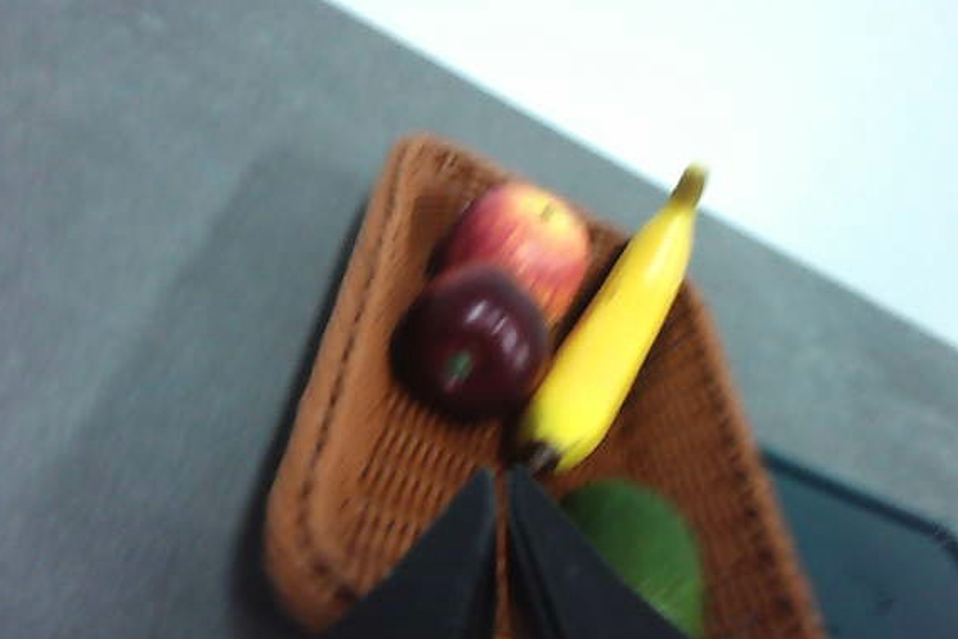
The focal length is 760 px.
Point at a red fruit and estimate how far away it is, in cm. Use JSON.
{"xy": [473, 338], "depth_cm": 30.7}
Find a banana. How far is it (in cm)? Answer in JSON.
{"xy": [573, 407], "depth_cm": 31.8}
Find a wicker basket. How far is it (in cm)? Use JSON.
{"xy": [375, 464], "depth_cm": 29.3}
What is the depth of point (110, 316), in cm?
28.9
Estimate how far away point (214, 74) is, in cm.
47.3
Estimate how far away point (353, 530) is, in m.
0.265
